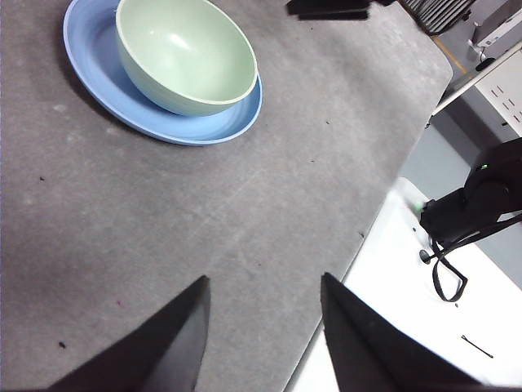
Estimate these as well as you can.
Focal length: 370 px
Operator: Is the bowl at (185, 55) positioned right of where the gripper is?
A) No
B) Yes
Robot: A
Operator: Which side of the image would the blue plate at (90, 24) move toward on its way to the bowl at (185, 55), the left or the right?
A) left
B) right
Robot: B
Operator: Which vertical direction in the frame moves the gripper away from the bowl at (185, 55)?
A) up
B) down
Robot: B
